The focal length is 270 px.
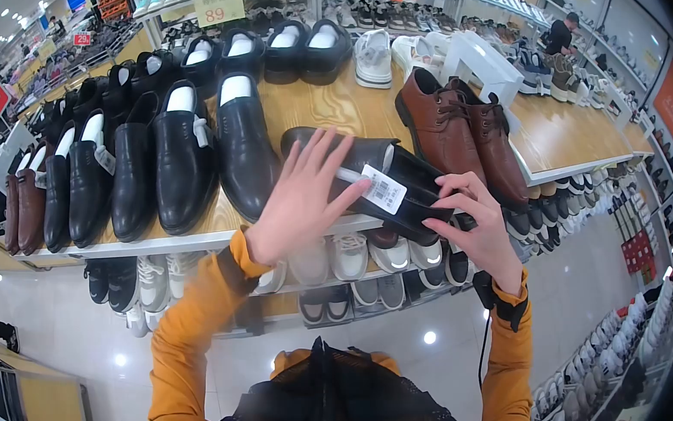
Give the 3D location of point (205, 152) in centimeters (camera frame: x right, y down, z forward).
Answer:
(-20.5, -9.2, 37.6)

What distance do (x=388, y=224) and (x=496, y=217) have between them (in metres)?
0.15

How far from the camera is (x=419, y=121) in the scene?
16.80 inches

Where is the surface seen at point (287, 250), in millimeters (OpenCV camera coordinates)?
(-53, 44, 284)

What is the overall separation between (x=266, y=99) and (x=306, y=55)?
0.412 ft

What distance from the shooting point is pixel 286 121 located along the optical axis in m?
0.47

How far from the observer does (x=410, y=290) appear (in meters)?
1.19

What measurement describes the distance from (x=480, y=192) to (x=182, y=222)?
1.309ft

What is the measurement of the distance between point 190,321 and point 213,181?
212 mm

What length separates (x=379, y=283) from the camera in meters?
0.95

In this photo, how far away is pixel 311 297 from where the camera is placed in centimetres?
98.7

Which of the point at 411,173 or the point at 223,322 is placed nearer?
the point at 223,322

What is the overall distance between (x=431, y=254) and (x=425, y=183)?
0.40 meters

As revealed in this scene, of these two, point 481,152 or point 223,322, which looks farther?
point 481,152

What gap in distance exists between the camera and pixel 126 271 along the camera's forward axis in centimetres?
56.7

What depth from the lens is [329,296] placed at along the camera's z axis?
979mm

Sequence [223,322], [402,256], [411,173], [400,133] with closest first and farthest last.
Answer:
[223,322] < [411,173] < [400,133] < [402,256]

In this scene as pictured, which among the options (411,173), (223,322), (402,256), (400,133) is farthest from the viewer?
(402,256)

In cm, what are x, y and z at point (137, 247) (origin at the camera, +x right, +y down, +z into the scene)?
(-29.7, 6.0, 31.5)

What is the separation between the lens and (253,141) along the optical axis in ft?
1.18

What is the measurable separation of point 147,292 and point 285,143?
57.1 centimetres

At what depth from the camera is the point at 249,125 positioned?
1.172ft
